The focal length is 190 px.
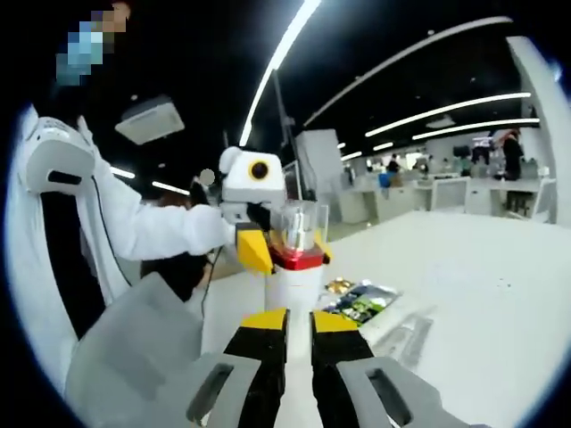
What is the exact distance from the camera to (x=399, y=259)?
502 millimetres

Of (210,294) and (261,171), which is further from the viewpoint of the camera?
(210,294)

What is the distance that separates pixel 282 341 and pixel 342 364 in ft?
0.095

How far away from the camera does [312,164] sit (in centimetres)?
426.7

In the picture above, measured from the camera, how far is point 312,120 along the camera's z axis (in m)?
4.047

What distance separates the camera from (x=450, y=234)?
0.549m

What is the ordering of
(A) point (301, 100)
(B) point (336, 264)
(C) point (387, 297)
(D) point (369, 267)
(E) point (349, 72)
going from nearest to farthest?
(C) point (387, 297)
(D) point (369, 267)
(B) point (336, 264)
(E) point (349, 72)
(A) point (301, 100)

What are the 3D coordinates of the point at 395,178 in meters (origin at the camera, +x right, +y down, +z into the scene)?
(1.535, -0.682, 2.619)

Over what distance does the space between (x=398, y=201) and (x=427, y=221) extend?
1877 mm

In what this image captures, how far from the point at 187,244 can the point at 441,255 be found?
64.7cm

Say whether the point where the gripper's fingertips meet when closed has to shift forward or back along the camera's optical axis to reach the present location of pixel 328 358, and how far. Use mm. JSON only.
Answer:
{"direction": "back", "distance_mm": 66}

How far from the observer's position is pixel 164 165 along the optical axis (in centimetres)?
368.6

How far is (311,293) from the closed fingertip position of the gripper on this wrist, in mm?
20

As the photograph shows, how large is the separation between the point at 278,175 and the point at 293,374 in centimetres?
29.4

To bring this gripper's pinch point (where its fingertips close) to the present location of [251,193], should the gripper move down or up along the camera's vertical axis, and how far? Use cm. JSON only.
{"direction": "up", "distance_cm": 9.1}

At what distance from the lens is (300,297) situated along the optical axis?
0.143m

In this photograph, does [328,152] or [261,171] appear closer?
[261,171]

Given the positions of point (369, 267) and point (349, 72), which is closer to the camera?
point (369, 267)

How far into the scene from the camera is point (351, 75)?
227.5 cm

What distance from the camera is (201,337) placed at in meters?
0.336

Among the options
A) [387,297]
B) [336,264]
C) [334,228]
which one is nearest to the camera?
[387,297]

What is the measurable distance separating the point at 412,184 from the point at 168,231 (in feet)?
9.231

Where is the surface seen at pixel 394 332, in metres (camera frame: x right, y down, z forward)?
(0.154, 0.175, 0.234)

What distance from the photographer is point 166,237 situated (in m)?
0.294

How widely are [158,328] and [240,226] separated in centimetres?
31.0

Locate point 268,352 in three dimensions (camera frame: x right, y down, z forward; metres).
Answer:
(-0.012, 0.053, 0.062)

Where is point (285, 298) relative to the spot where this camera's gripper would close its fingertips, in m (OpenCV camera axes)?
(-0.021, 0.006, 0.015)
